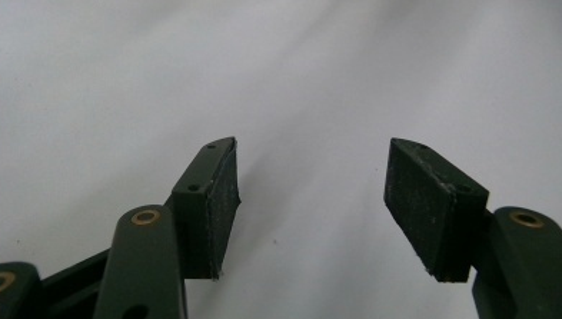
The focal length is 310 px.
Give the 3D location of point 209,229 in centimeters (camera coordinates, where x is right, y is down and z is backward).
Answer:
(-1.7, 1.7, -7.4)

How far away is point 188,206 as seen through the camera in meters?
0.07

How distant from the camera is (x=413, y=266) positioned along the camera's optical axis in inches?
5.63

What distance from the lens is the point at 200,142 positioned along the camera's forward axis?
0.14 metres

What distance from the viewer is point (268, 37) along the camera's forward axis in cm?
16.3

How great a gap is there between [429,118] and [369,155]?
0.155 ft

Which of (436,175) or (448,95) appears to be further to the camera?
(448,95)

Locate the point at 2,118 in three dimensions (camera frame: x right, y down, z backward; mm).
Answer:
(-109, -16, -121)

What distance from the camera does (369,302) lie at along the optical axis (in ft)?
0.44

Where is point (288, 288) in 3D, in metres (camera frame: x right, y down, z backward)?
(0.003, 0.053, -0.127)

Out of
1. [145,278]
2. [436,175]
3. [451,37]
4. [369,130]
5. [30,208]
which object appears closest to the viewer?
[145,278]

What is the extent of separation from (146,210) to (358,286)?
0.326 ft

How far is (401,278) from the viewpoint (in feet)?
0.46

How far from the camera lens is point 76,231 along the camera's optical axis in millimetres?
115

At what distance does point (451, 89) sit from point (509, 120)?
4.3cm

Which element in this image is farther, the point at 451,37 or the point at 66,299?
the point at 451,37

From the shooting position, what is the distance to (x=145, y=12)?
0.493 feet

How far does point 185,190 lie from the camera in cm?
7.4

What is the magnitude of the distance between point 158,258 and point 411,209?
6.5cm

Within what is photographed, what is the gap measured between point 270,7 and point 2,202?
149mm

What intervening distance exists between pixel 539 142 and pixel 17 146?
0.27 m

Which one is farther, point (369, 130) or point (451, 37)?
point (451, 37)

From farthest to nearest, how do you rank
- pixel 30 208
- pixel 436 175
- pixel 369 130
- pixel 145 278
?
pixel 369 130
pixel 30 208
pixel 436 175
pixel 145 278
